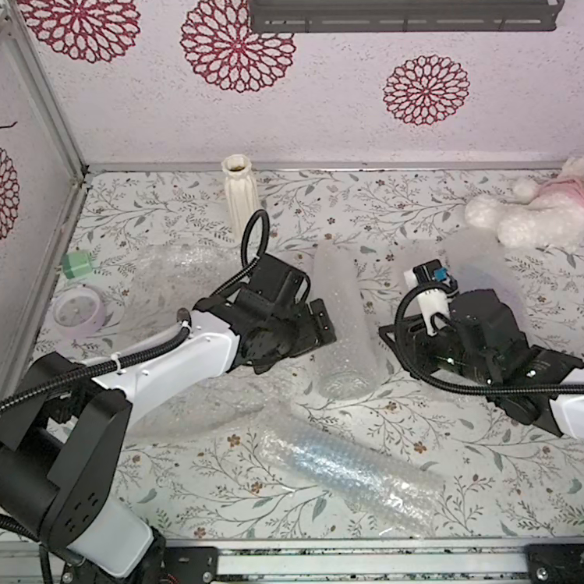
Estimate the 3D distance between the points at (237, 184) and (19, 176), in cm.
40.7
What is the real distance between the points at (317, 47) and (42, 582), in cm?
90.2
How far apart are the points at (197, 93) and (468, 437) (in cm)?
78.8
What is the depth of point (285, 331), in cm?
77.9
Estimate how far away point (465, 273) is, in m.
1.034
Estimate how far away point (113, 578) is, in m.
0.624
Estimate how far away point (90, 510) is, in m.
0.471
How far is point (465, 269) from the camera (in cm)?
102.4
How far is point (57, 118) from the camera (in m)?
1.152
